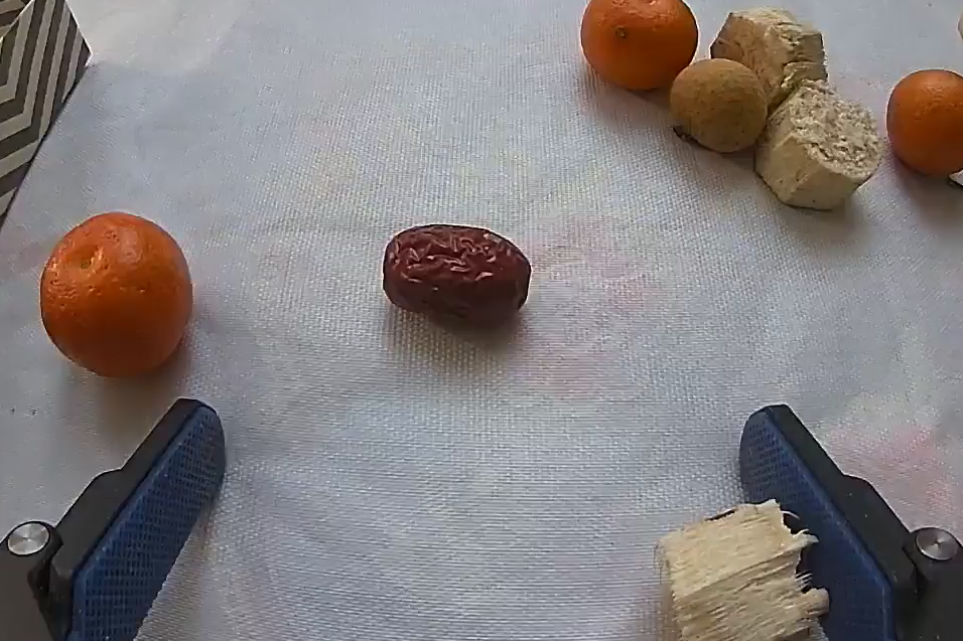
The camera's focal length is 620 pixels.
Query: In the photo, is the mandarin further right or further left than the red date?
Result: left
Query: In the robot's view, is the red date wider than 1.7 inches? Yes or no?
Result: no
